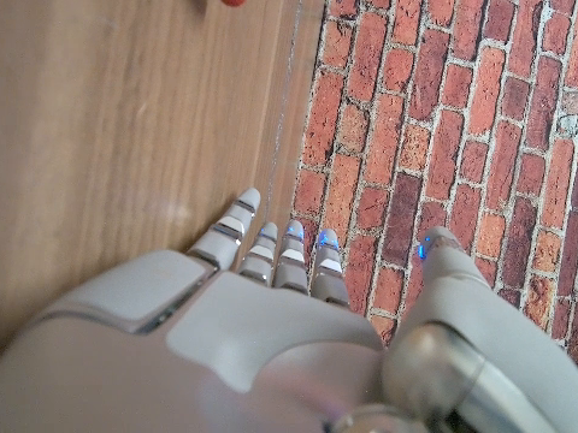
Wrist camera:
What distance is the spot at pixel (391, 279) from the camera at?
55.3 cm.
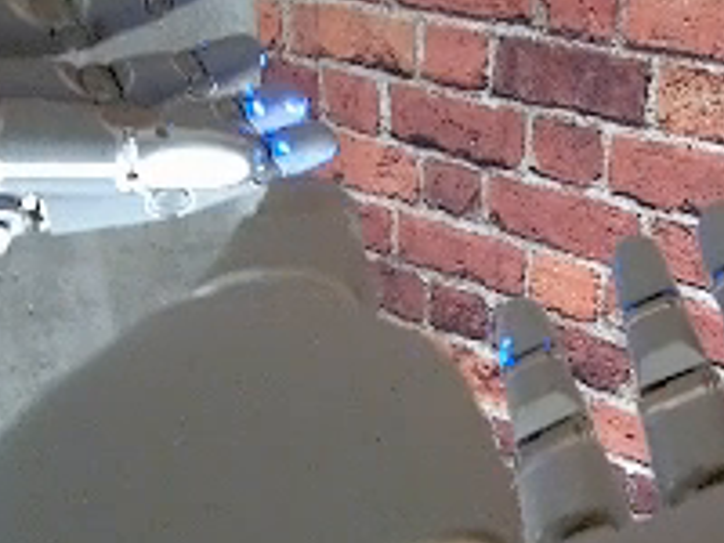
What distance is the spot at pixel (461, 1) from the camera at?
84.3 cm.
